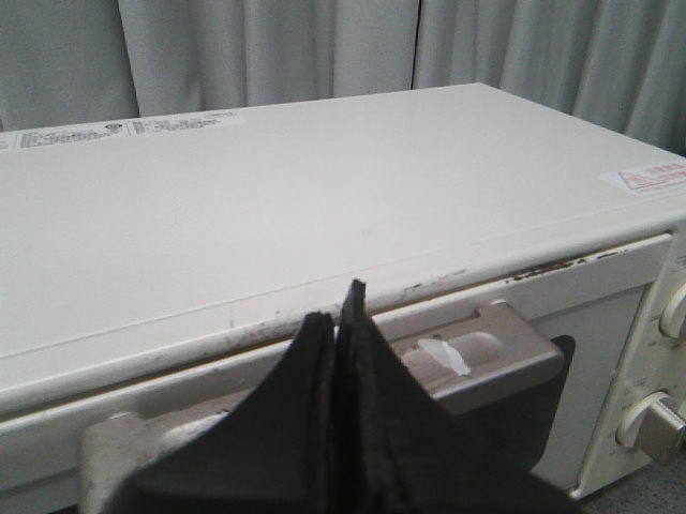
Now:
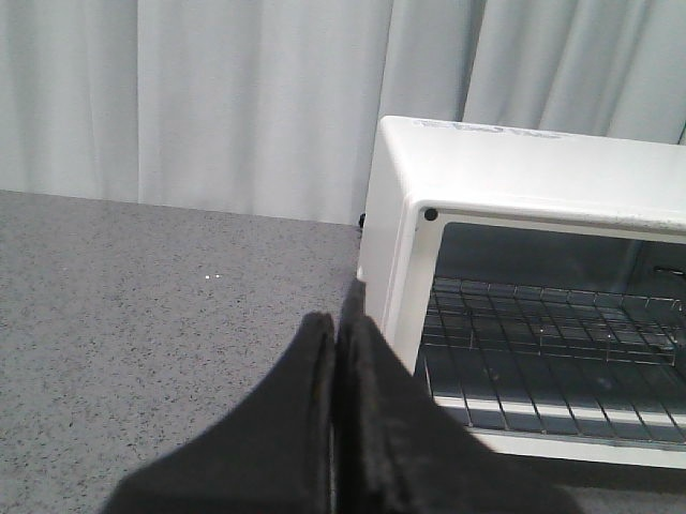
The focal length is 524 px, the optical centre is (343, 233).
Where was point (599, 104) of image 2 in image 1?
[312, 50]
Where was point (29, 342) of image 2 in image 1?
out of view
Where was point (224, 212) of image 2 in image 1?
out of view
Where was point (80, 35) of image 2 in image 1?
out of view
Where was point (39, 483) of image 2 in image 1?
out of view
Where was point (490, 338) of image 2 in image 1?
hidden
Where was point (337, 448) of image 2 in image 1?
on the gripper
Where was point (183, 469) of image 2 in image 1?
on the gripper
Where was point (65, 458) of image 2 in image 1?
out of view
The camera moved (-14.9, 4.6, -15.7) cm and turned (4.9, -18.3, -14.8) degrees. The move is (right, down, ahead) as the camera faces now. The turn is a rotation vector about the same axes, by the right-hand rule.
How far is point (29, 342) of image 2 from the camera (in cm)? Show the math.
Match in image 1: out of view, so can't triangulate
Depth by eye ≈ 45.6 cm
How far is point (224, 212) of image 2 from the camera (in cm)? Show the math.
Match in image 1: out of view, so can't triangulate
Depth by eye ≈ 74.4 cm
